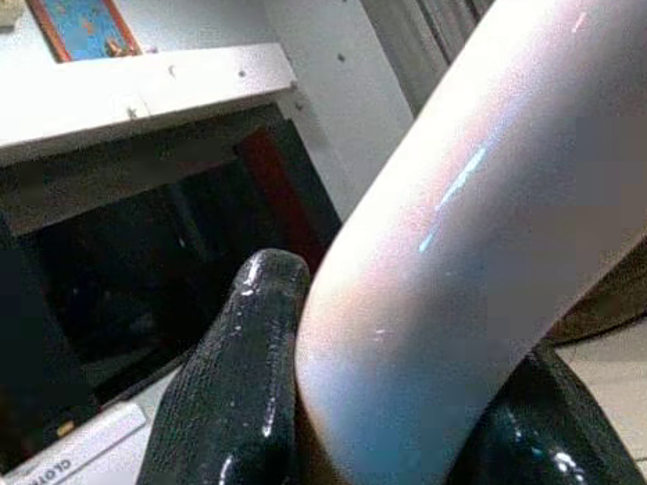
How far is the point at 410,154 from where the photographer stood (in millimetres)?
63

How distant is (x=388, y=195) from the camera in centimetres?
6.3

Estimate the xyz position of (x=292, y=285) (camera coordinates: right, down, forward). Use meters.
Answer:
(-0.004, 0.005, 0.070)

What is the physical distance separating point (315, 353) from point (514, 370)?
23 millimetres

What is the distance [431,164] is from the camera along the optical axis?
2.38 inches

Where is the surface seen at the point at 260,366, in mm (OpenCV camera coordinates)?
(-7, 13, 61)

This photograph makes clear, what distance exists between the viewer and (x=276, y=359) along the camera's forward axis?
64mm

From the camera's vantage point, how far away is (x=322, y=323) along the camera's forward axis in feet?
0.21

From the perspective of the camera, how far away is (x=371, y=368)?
6.1 cm

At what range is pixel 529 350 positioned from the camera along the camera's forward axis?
0.214 feet

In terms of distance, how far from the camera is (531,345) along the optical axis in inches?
2.42

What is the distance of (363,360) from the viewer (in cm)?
6.1

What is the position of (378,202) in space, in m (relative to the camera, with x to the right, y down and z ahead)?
(0.006, -0.005, 0.064)

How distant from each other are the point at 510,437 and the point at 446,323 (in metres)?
0.01
